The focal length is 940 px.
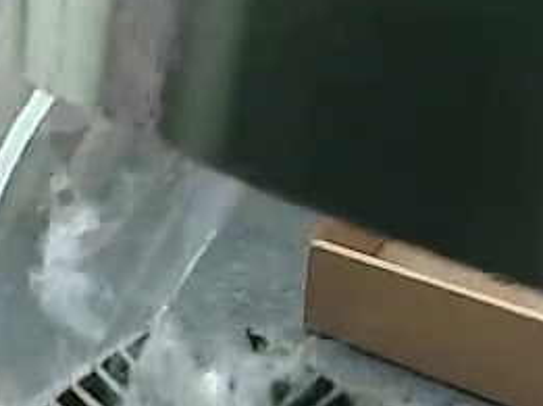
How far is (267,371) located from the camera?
0.385 ft

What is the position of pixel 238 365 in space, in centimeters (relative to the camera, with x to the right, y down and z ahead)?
(-0.4, 2.1, 11.8)

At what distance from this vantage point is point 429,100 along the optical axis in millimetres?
65

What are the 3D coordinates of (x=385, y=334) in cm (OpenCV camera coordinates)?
(4.2, 4.8, 34.9)

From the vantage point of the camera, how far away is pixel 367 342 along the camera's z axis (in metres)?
0.35

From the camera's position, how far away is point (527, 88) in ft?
0.20

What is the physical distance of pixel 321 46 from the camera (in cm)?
6.9

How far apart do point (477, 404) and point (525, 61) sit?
304mm

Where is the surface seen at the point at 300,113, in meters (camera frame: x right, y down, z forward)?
(0.002, -0.007, 0.072)

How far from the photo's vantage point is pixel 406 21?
6.5 cm

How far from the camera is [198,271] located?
1.344ft

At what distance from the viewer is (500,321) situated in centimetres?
32.3

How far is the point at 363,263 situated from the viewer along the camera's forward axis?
34.1 cm
